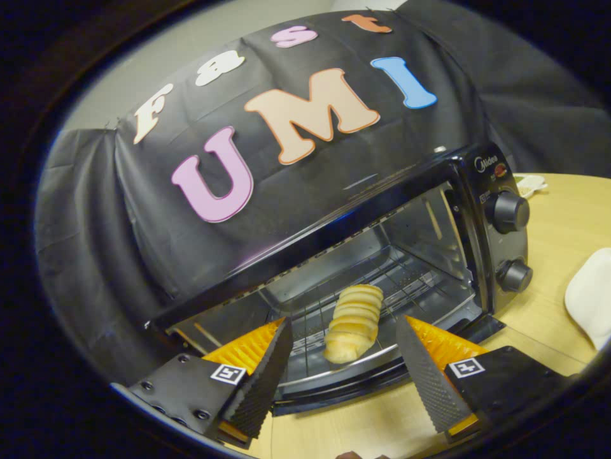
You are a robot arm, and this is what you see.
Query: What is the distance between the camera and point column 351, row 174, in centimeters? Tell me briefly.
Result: 58.4 centimeters from the camera.
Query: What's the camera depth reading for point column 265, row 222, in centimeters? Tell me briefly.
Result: I'd say 64.3 centimeters.
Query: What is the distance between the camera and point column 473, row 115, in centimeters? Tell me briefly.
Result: Somewhere near 48.5 centimeters.
